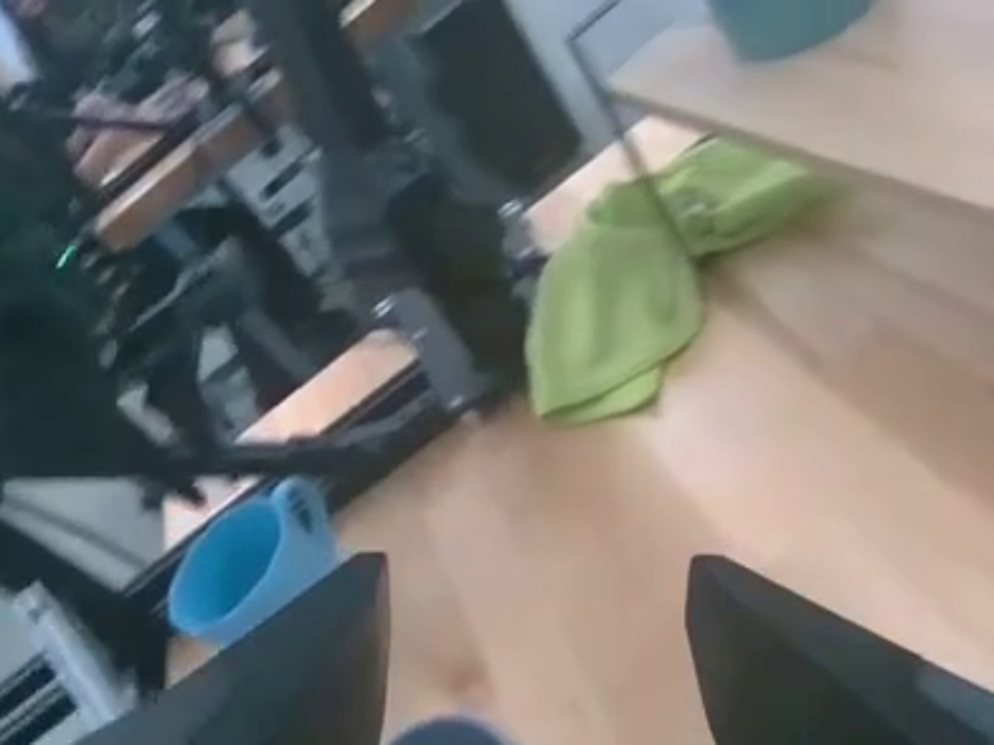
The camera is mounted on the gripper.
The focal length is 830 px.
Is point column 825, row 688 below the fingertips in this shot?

Yes

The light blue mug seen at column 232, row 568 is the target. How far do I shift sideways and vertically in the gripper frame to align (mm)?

159 millimeters to the left, 181 millimeters down

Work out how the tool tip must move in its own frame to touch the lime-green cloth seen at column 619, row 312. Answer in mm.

78 millimeters to the right, 45 millimeters down, 426 millimeters forward

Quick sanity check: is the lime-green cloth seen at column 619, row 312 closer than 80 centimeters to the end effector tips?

Yes

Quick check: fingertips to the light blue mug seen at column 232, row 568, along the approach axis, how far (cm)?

34 centimeters

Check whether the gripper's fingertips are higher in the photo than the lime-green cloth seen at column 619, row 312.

No

